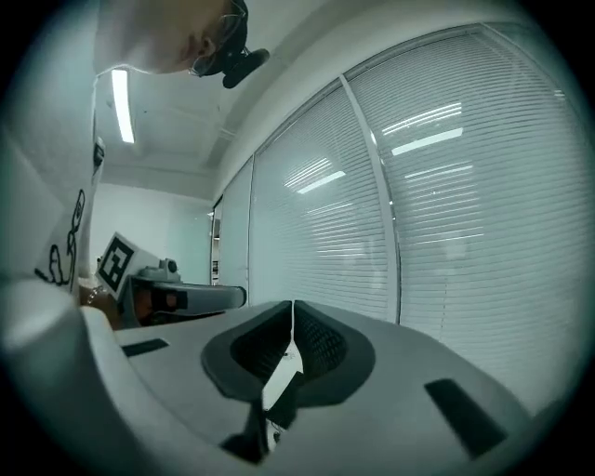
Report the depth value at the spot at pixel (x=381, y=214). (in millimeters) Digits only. 466
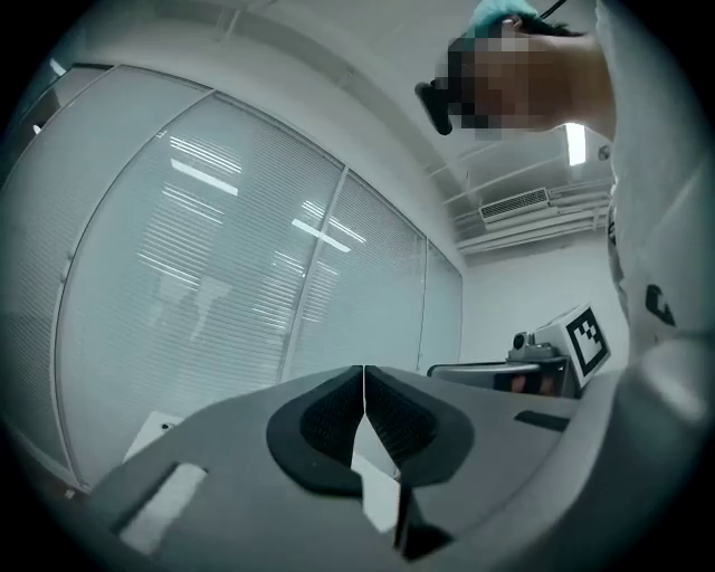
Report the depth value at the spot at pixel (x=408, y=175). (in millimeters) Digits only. 1668
